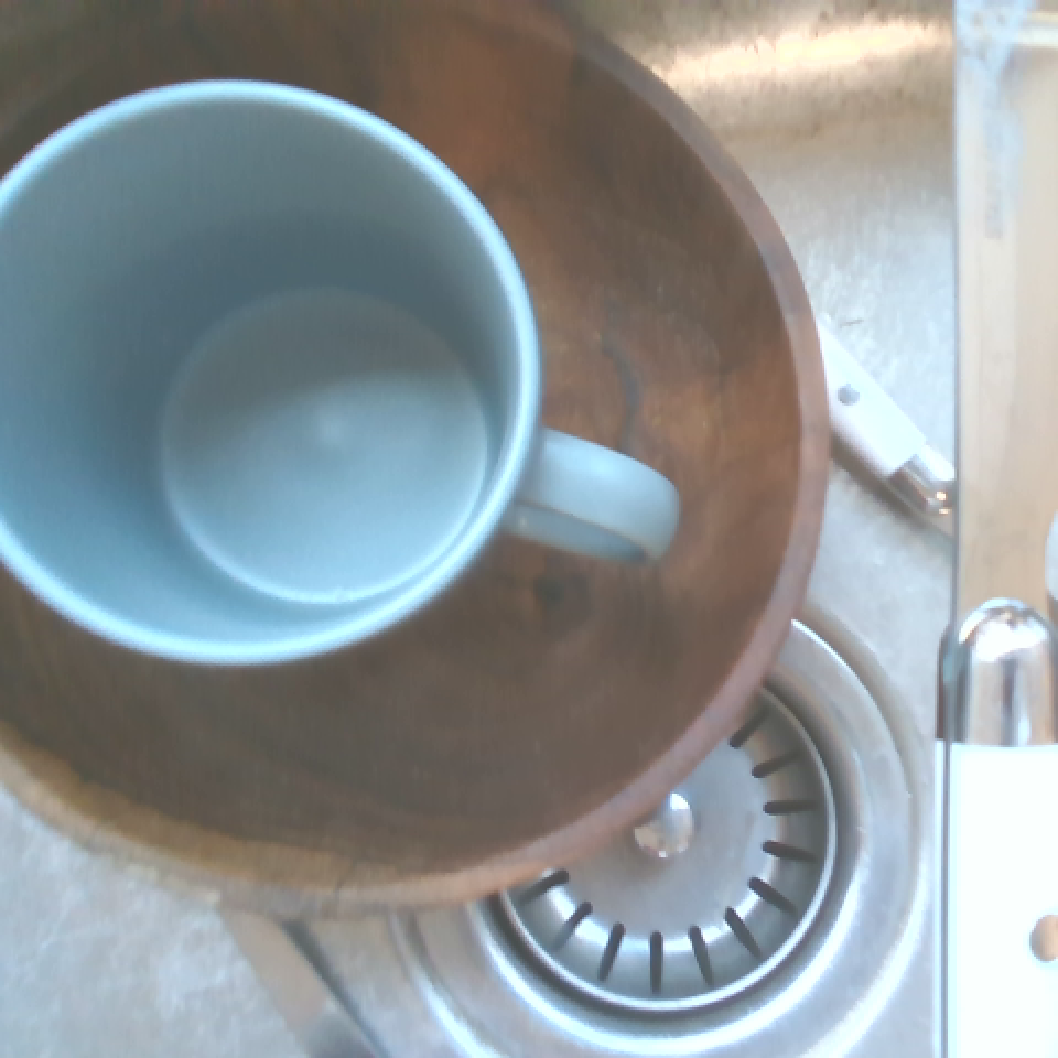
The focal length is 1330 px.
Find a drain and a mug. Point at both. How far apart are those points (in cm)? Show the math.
Drain: at (662, 904), depth: about 29.6 cm
Mug: at (265, 378), depth: about 28.3 cm
Gap across the image: about 14.2 cm
Depth gap = 29.6 - 28.3 = 1.3 cm
Total distance = sqrt(gap across the image^2 + depth gap^2) = sqrt(14.2^2 + 1.3^2) = 14.3 cm
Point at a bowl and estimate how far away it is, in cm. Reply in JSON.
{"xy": [708, 574], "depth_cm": 28.3}
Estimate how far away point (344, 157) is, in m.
0.224
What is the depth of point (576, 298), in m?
0.299
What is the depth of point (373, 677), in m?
0.289
